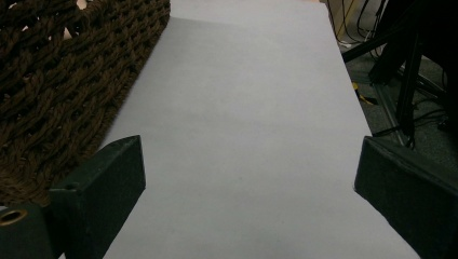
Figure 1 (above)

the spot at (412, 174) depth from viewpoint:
6.4 cm.
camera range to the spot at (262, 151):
18.0 cm.
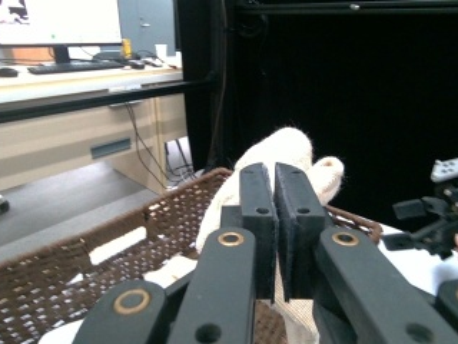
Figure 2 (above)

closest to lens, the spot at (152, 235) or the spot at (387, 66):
The spot at (152, 235).
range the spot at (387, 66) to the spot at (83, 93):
120.0 cm.
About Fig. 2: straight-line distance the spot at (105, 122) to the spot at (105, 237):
130.5 cm.
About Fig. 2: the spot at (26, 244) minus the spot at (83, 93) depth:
22.3 cm.
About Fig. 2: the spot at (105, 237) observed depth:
37.9 cm.
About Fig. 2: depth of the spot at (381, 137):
123.2 cm.
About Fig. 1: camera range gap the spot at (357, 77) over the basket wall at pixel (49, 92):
118.3 cm.
